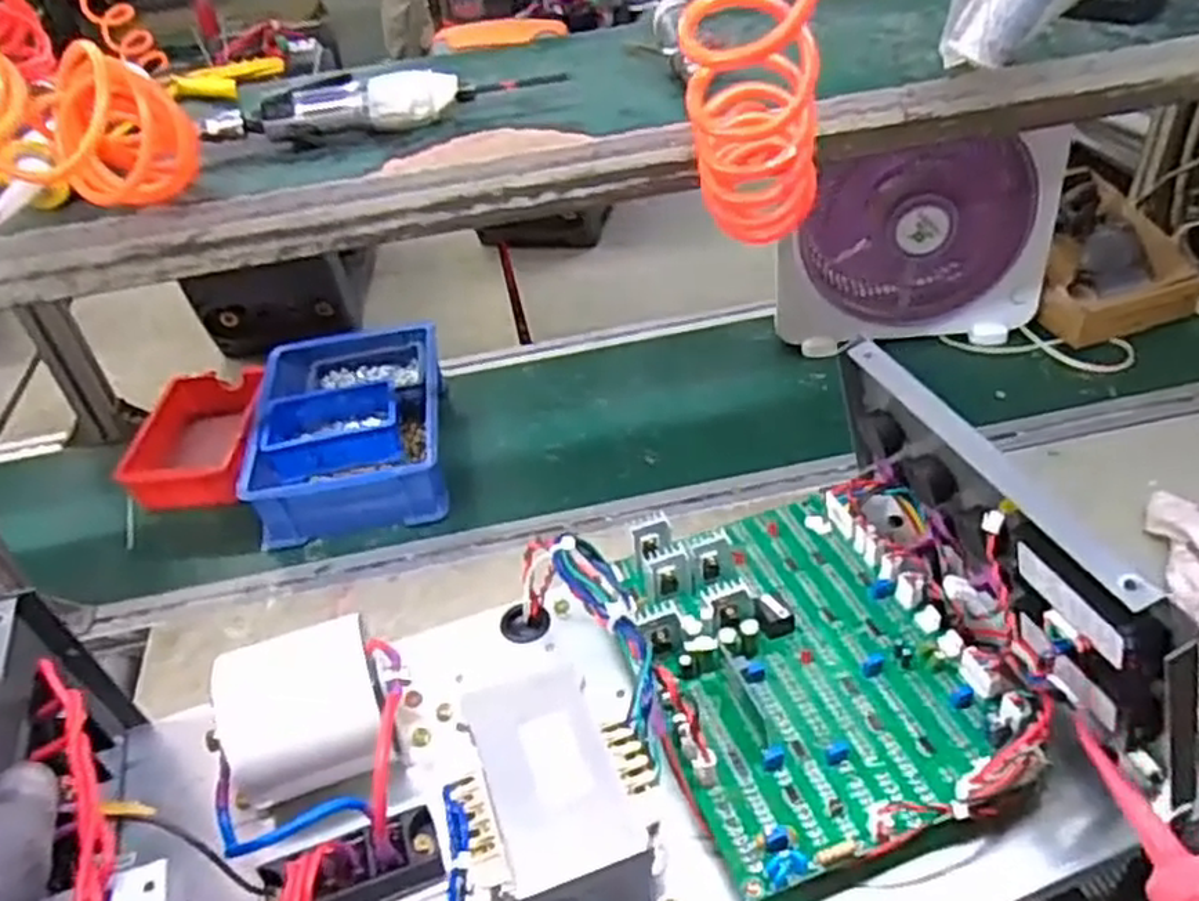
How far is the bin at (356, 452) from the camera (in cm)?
105.1
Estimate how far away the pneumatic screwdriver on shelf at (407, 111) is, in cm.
76.0
